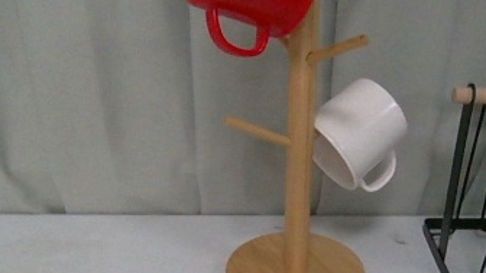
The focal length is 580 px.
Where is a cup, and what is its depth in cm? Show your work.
Pixel: (360, 126)
Edges: (343, 186), (373, 82)
Size in pixels = sqrt((373 - 343)**2 + (186 - 82)**2) = 108 px
Actual size ~ 9.0 cm
Depth = focal length * actual size / size in pixels = 580 * 9.0 / 108 = 48.3 cm
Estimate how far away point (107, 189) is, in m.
0.599
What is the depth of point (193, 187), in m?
0.599
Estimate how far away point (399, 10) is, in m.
0.479
